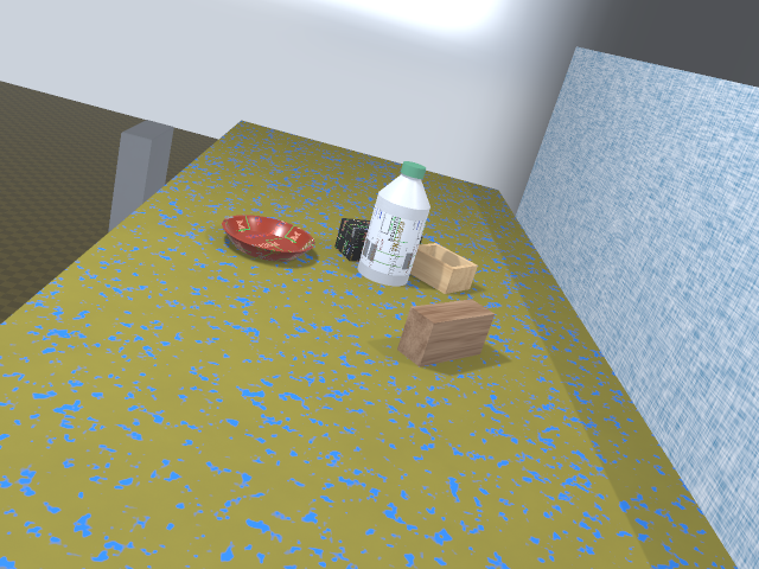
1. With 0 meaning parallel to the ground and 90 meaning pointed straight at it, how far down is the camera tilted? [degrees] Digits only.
21
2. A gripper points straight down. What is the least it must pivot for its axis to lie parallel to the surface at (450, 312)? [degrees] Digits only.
90
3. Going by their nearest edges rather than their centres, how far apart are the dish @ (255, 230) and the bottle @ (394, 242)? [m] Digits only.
0.06
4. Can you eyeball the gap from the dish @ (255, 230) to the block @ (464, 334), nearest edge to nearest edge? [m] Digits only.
0.20
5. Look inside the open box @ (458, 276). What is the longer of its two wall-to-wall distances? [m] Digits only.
0.06
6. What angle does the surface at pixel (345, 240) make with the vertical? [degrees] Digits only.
0
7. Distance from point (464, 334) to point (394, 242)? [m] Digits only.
0.19
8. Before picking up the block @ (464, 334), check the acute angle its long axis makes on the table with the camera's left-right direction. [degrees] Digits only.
41
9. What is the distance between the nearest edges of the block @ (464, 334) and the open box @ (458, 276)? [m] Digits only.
0.13
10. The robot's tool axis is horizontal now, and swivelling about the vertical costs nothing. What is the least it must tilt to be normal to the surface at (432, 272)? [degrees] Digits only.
0
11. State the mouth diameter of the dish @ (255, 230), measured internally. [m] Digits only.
0.11
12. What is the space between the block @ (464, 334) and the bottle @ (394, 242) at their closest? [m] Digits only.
0.14
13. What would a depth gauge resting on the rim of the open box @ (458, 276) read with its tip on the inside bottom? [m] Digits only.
0.03
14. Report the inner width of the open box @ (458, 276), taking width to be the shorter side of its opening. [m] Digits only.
0.05
